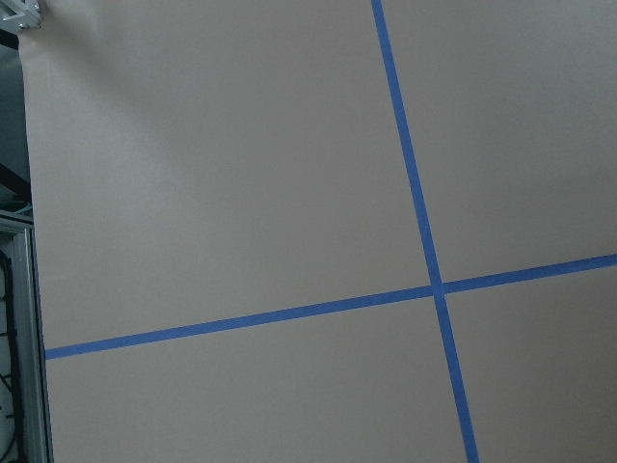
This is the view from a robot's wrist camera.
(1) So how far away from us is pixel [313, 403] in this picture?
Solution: 425 mm.
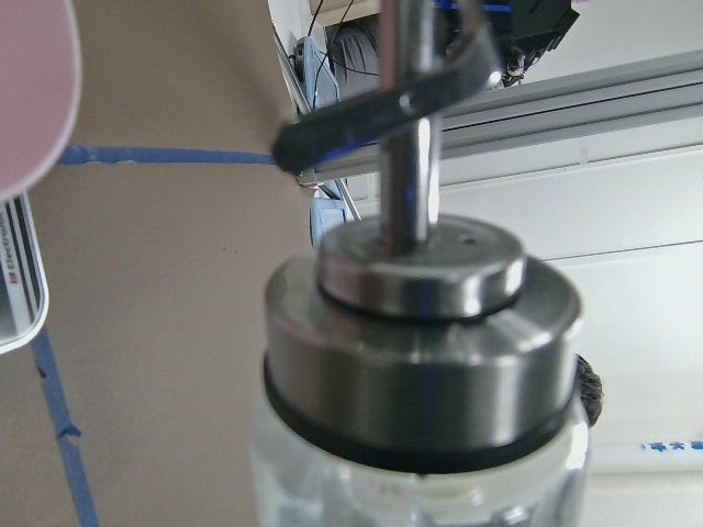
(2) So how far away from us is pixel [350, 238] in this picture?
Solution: 196 mm.
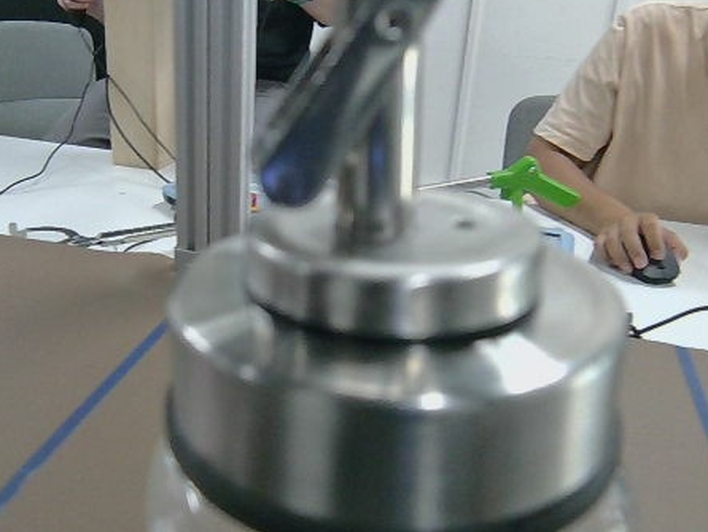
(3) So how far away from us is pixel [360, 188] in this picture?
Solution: 194 mm.
